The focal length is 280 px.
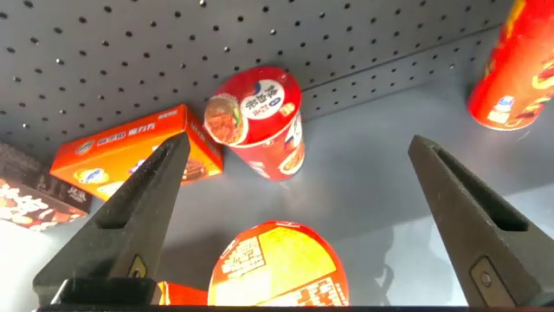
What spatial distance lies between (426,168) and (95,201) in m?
0.448

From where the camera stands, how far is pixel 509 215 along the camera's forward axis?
0.082m

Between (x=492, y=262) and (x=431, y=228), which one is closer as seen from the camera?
(x=492, y=262)

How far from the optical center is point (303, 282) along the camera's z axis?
181 mm

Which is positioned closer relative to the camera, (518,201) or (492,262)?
(492,262)

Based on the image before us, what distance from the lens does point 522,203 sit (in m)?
0.265

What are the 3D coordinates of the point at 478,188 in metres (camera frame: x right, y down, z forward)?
(0.065, 0.009, 0.091)

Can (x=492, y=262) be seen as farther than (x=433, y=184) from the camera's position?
No

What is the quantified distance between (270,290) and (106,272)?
0.451ft

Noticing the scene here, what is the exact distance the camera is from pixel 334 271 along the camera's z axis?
0.181 metres

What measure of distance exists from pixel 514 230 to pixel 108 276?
10.7 centimetres

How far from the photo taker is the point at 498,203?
8.5 centimetres

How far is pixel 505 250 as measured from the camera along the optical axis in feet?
0.236

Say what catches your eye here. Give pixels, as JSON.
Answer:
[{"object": "orange box", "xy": [129, 152]}]

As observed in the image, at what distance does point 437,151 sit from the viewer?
0.108 metres

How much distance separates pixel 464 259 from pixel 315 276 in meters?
0.108

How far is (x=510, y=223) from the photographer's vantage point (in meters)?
0.081

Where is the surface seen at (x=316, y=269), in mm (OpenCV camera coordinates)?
(26, 71, 184)
